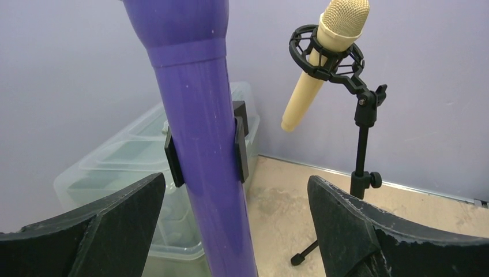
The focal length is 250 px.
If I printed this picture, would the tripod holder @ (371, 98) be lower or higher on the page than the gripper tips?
higher
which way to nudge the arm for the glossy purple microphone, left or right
left
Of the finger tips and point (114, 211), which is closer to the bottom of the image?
point (114, 211)
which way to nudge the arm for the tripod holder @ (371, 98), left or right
right
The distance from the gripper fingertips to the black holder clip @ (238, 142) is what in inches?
around 1.1 inches
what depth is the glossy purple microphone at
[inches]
around 3.9 inches
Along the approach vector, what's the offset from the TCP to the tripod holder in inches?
around 5.4 inches
